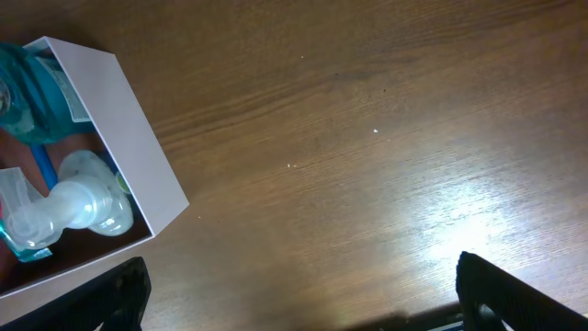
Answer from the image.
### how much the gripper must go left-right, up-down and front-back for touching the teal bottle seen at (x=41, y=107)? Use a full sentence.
The displacement from the fingertips to the teal bottle seen at (x=41, y=107) in the end-effector frame is 19.2cm left, 1.7cm up and 15.1cm forward.

